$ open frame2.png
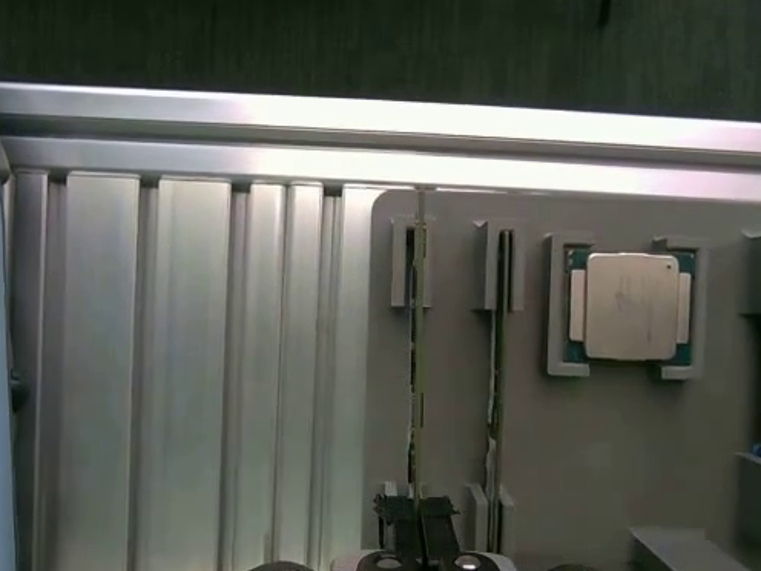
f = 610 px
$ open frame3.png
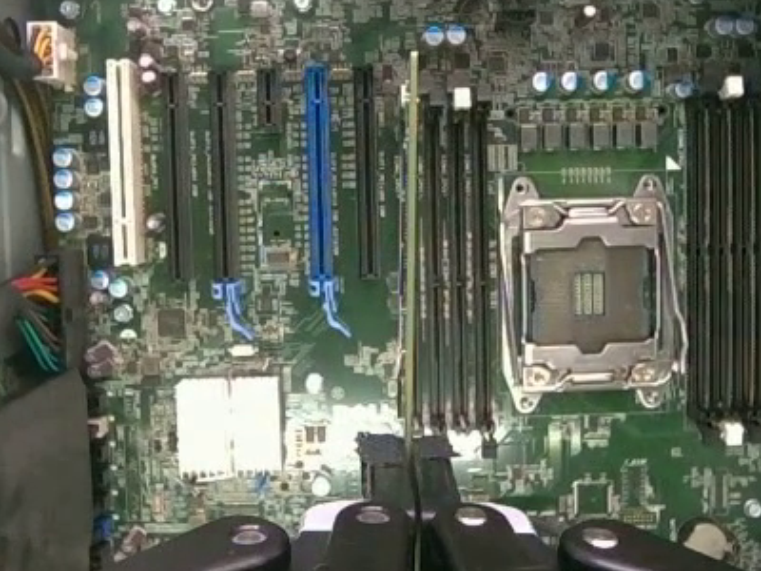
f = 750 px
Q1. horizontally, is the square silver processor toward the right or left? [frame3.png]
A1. right

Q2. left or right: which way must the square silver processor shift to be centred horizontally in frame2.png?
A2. left

